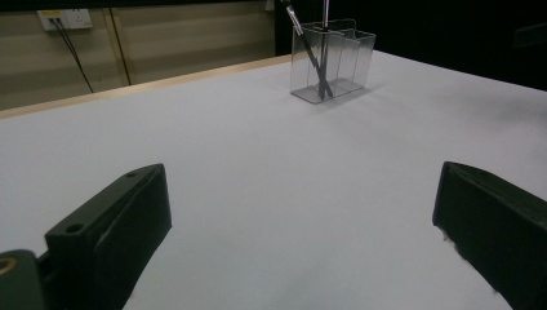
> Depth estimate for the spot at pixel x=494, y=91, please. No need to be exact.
Around 483 mm.
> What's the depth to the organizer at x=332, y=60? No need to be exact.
The organizer at x=332, y=60 sits about 391 mm away.
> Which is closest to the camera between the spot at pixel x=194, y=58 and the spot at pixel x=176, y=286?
It's the spot at pixel x=176, y=286.
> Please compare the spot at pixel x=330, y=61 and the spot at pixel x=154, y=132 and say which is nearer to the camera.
The closer one is the spot at pixel x=154, y=132.
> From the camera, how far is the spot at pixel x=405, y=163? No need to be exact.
300 mm.
